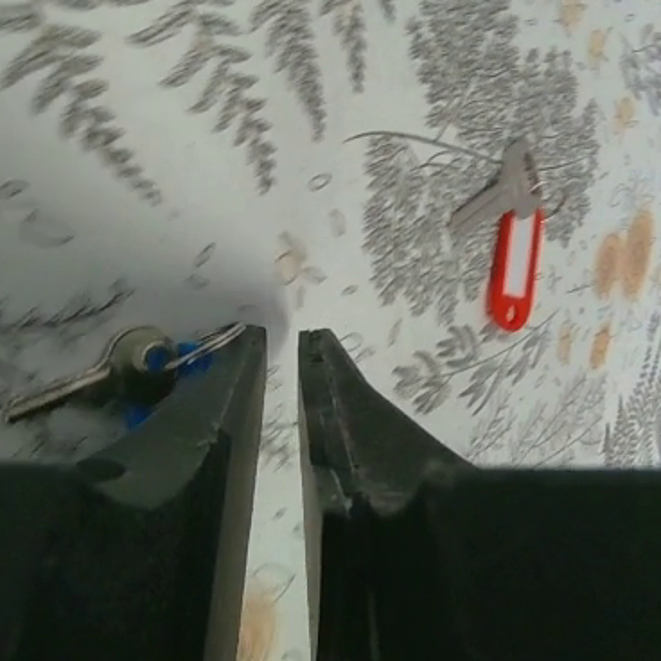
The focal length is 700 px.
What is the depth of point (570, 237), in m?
0.28
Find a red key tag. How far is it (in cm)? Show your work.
Location: (518, 239)
Edge pixels: (506, 328), (521, 218)
Apparent span = sqrt((521 - 506)^2 + (328 - 218)^2) = 111 px
True span: about 3.7 cm
Distance from the camera = focal length * true span / apparent span = 700 * 3.7 / 111 = 23.3 cm
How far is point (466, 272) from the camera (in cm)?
21.8
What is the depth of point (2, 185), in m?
0.11
